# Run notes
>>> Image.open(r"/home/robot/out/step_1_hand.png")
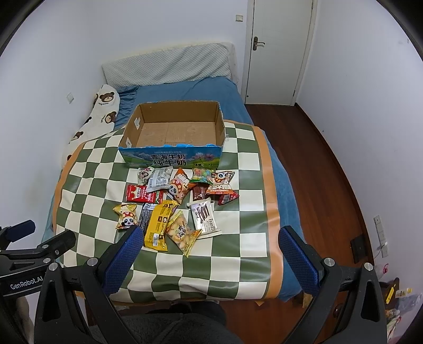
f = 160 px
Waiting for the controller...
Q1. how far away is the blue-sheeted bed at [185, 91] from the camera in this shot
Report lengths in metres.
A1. 1.44

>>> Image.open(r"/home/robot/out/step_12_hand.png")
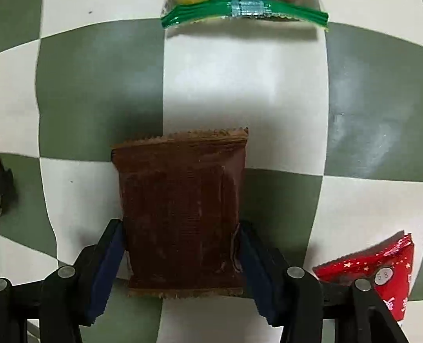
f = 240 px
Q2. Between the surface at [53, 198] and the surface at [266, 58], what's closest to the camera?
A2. surface at [266, 58]

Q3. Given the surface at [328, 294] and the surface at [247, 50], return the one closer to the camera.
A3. surface at [328, 294]

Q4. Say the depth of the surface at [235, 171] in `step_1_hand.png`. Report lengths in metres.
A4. 0.55

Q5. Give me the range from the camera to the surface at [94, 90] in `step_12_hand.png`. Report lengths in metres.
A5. 0.11

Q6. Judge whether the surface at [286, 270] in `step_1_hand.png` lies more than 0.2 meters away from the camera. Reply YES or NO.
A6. YES

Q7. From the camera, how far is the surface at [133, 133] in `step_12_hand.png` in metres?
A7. 0.11

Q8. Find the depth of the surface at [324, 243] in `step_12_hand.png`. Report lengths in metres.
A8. 0.11

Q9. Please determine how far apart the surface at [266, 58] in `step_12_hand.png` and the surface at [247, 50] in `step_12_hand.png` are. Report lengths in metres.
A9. 0.01

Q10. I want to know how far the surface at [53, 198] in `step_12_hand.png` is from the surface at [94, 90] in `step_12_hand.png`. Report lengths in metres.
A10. 0.07

